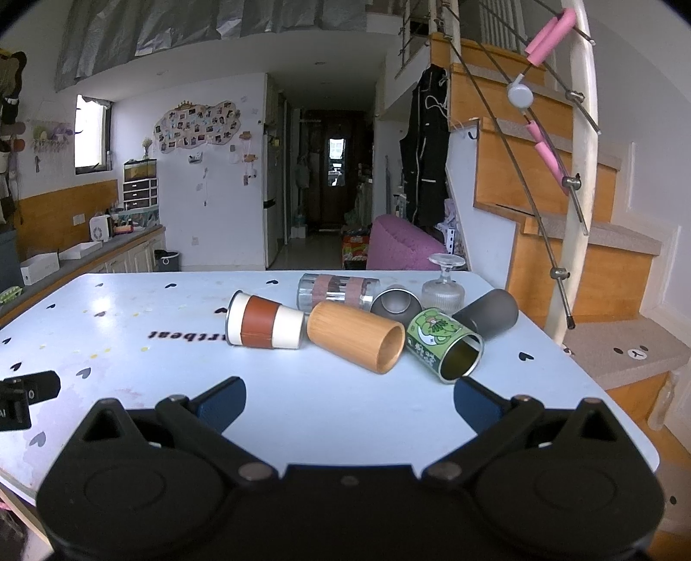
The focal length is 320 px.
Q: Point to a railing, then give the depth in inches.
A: [579, 173], 16.9 inches
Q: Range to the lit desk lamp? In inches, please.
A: not found
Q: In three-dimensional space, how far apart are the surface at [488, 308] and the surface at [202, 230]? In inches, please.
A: 117.1
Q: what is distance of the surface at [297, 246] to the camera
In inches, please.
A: 153.6
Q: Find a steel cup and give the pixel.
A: [395, 304]
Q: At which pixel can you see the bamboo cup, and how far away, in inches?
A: [356, 335], 15.6 inches
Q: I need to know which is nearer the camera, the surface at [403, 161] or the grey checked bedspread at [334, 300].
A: not in the image
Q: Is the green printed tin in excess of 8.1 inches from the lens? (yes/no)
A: yes
